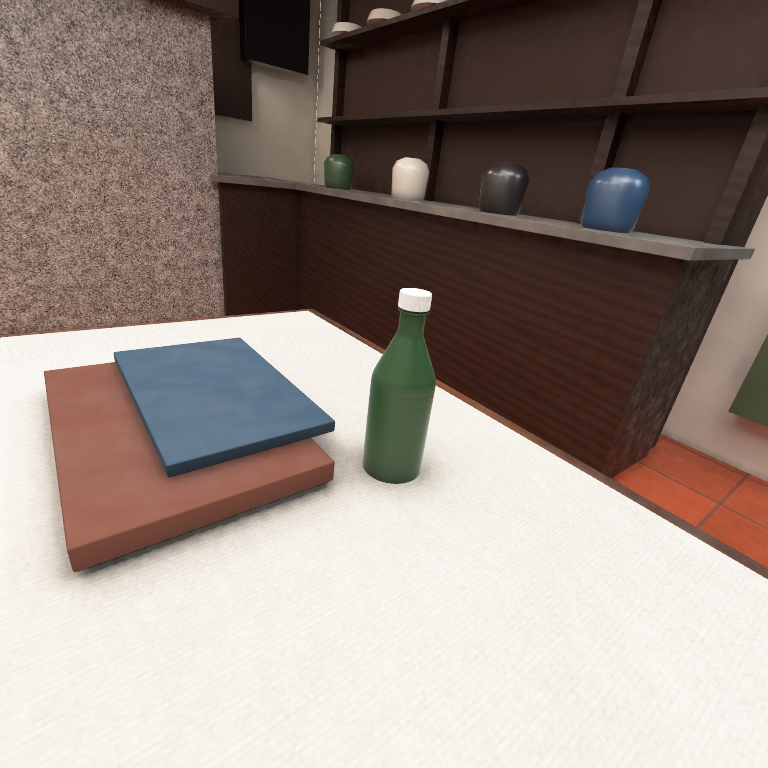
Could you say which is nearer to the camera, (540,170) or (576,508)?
(576,508)

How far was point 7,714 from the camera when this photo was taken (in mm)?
248

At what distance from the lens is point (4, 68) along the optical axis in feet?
7.037

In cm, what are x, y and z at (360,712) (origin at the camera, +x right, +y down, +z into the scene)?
(-1.5, 20.6, 26.9)

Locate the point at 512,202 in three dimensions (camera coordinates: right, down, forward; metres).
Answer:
(0.600, -0.848, 1.999)

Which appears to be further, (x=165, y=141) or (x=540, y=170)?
(x=165, y=141)

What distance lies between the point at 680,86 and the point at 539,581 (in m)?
2.185

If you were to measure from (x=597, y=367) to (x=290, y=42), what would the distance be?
4.051 metres

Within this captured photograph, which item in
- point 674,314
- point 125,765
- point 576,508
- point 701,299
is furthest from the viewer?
point 701,299

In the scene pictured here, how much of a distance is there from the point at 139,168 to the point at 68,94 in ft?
1.467

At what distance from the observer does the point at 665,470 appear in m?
1.997

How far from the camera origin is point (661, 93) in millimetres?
1771

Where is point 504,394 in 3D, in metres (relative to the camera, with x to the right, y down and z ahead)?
(0.581, 0.051, 2.064)

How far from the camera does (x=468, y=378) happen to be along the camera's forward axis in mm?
2231

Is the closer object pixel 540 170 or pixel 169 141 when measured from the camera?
pixel 540 170

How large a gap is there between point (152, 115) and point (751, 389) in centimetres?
348.0

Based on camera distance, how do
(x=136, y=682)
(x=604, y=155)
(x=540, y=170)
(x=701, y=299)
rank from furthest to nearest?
(x=540, y=170) > (x=604, y=155) > (x=701, y=299) > (x=136, y=682)

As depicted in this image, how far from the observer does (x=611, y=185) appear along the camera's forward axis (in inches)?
62.28

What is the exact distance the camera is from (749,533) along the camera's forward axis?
165.2 cm

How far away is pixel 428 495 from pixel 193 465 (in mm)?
241

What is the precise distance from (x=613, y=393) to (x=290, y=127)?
4133 millimetres

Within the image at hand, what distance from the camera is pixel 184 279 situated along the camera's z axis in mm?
3044

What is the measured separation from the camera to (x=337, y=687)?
0.920 feet
